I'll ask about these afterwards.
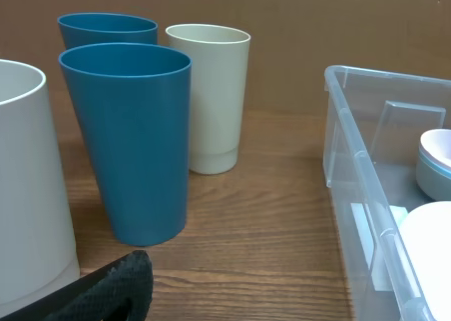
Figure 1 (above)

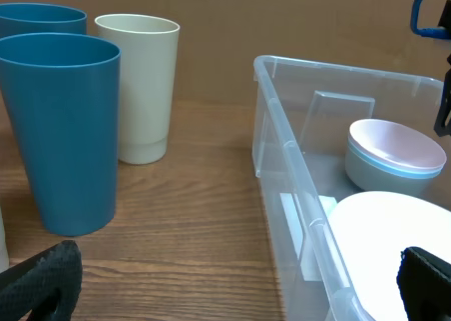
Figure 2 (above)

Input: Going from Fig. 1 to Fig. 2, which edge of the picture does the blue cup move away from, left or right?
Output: right
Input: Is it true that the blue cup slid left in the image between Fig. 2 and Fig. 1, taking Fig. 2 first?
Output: no
